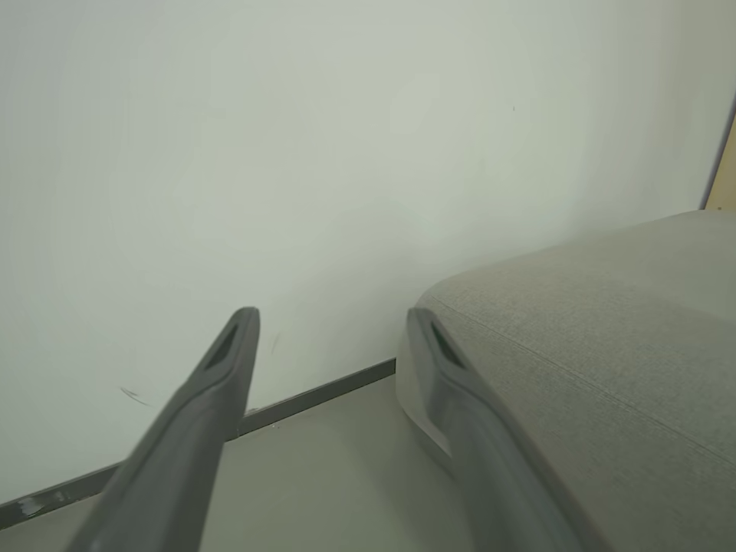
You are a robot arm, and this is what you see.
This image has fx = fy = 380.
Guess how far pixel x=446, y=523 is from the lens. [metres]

0.606 metres.

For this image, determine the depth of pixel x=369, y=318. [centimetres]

87.1 centimetres.

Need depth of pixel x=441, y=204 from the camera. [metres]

0.875 metres.

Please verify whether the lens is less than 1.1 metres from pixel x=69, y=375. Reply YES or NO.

YES.

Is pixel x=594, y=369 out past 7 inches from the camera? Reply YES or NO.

YES.

